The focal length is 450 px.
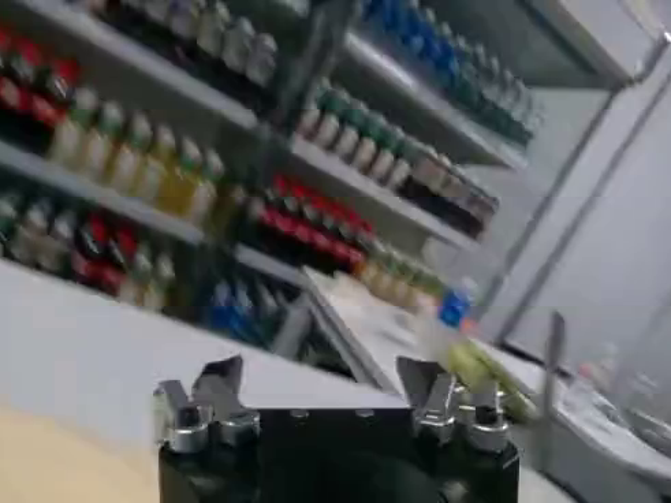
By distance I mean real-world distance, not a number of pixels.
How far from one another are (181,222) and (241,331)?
15.83 inches

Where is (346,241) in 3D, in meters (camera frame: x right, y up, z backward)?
(0.032, 0.034, -1.500)

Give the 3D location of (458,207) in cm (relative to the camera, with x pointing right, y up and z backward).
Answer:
(43.7, 15.9, -166.8)

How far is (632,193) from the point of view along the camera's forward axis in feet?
9.202

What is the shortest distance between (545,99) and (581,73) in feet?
0.719

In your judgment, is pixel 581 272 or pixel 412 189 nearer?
pixel 412 189

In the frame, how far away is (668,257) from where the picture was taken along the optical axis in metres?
3.025

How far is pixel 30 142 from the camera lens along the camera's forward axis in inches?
42.23

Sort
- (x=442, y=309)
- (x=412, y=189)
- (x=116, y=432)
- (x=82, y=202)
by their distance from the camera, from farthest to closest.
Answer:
(x=412, y=189) → (x=82, y=202) → (x=442, y=309) → (x=116, y=432)

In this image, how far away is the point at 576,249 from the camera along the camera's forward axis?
2.792 m

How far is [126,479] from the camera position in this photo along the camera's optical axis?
0.295 m

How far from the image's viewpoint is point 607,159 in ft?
8.832

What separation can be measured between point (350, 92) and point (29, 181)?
1077 mm

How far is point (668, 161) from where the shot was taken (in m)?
2.820

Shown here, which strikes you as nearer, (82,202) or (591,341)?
(82,202)

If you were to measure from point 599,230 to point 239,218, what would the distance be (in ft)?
7.938

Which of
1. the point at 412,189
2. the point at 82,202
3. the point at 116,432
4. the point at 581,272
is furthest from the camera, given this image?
the point at 581,272

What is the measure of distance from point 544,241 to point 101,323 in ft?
8.812

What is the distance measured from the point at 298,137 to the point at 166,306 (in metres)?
0.645

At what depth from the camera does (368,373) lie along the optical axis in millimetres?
884

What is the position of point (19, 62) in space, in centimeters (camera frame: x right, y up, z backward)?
(-74.9, 45.0, -100.7)

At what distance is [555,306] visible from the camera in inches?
112.82

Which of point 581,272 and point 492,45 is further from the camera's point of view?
point 581,272
